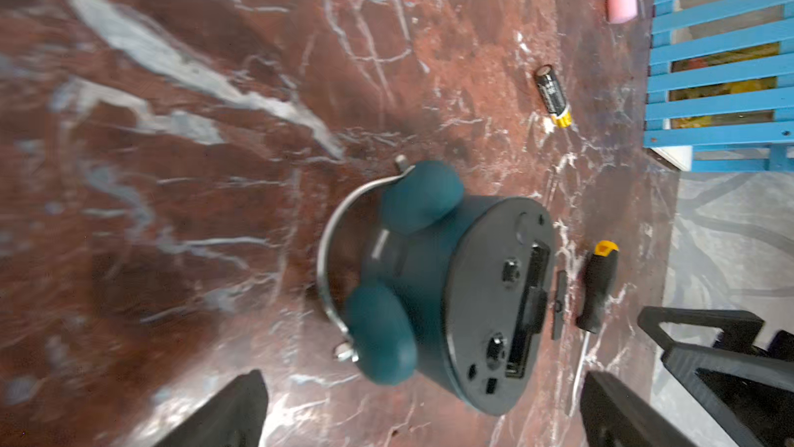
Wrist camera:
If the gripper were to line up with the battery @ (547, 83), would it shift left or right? right
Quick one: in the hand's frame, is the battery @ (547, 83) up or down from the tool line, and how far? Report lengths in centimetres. 5.1cm up
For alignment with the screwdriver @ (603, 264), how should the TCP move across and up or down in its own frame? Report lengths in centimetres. 18.0cm right, then 11.2cm down
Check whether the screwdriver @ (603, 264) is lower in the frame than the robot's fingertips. no
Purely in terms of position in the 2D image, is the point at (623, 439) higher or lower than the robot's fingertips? lower
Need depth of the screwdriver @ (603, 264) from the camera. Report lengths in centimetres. 32.9cm
